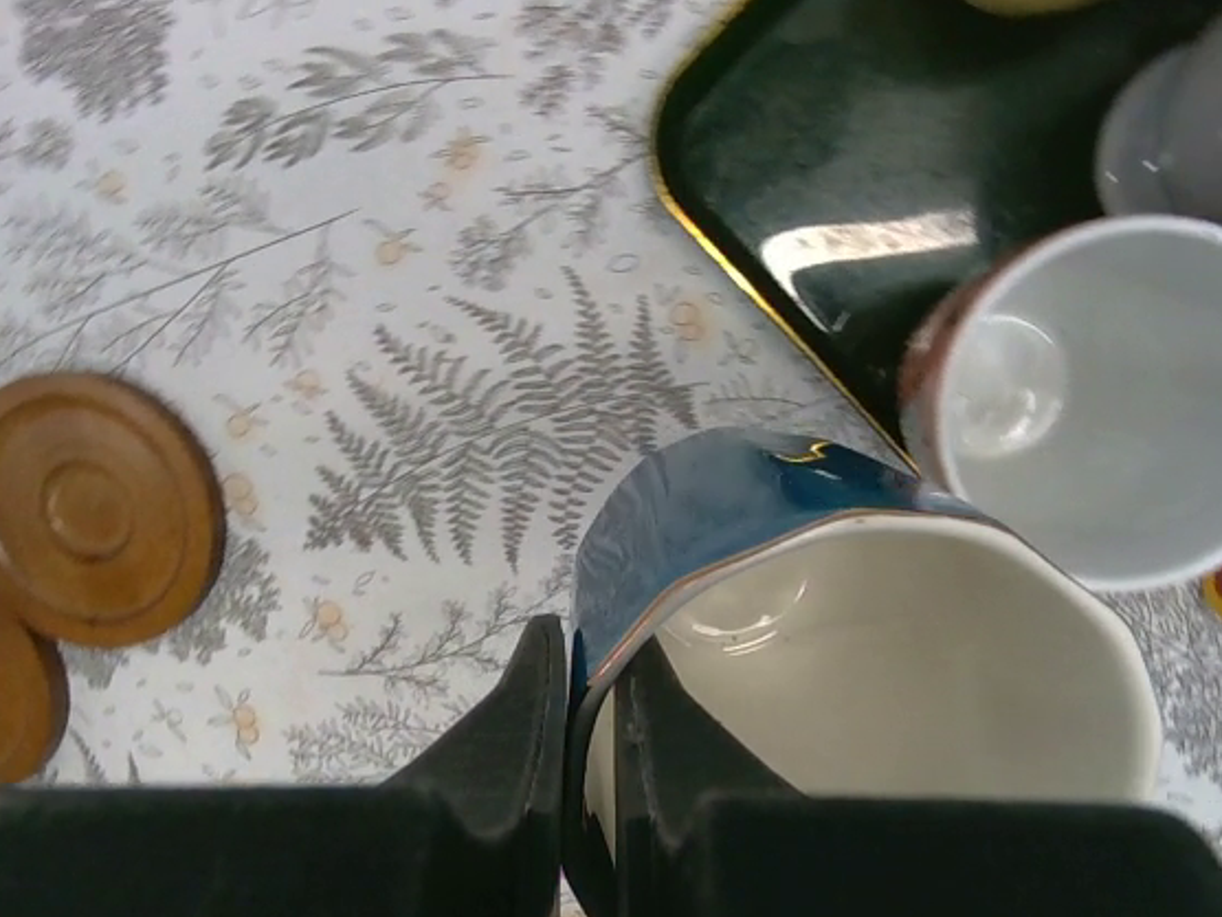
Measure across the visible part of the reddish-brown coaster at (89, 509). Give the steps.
True span ≈ 10.6 cm
Edge pixels: (87, 374), (87, 643)
Span in pixels = 643 - 374 = 269 px
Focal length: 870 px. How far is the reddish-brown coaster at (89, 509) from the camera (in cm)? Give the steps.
Distance = focal length × true span / span in pixels = 870 × 10.6 / 269 = 34.3 cm
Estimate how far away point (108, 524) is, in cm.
33.4
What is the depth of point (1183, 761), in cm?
30.9
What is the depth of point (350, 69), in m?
0.292
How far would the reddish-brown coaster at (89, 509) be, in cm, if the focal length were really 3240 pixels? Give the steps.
Distance = focal length × true span / span in pixels = 3240 × 10.6 / 269 = 127.7 cm
